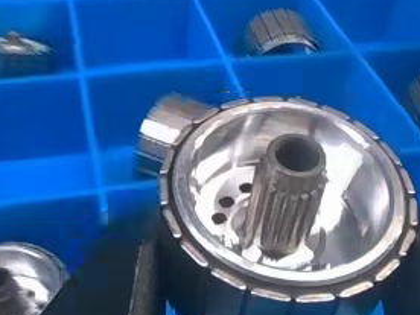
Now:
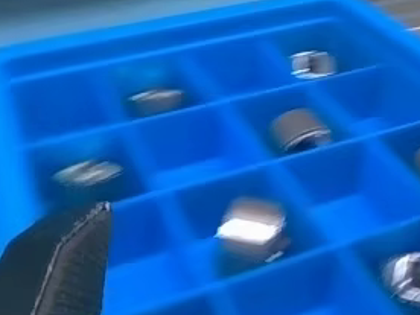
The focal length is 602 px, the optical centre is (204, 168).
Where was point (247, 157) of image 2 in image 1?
[207, 53]
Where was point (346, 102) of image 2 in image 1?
[350, 17]
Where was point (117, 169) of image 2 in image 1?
[49, 47]
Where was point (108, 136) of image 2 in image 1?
[49, 9]
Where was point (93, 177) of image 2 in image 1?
[15, 49]
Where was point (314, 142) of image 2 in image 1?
[293, 49]
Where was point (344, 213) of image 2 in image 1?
hidden
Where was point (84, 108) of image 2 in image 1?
out of view
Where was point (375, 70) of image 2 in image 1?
out of view
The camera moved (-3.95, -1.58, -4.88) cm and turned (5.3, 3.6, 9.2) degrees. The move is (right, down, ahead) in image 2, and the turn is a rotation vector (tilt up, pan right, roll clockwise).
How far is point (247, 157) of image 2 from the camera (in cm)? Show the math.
In image 1: (207, 53)
Lens distortion: small
Without the rotation = (207, 53) rotated by (-5.3, -3.6, -9.2) degrees = (156, 113)
Disparity in x = 156 - 247 = -91 px
Pixels from centre = 156 - 204 = -48 px
Depth = (focal length * move right - pixels from centre * move ahead) / disparity = (602 * (-3.95) - (-48) * (-4.88)) / (-91) = (-2377.9 - 234.24) / (-91) = -2612.14 / (-91) = 28.7 cm
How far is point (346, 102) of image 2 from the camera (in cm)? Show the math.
In image 1: (350, 17)
Lens distortion: small
Without the rotation = (350, 17) rotated by (-5.3, -3.6, -9.2) degrees = (287, 59)
Disparity in x = 287 - 346 = -59 px
Pixels from centre = 287 - 204 = 83 px
Depth = (focal length * move right - pixels from centre * move ahead) / disparity = (602 * (-3.95) - 83 * (-4.88)) / (-59) = (-2377.9 - (-405.04)) / (-59) = -1972.86 / (-59) = 33.4 cm
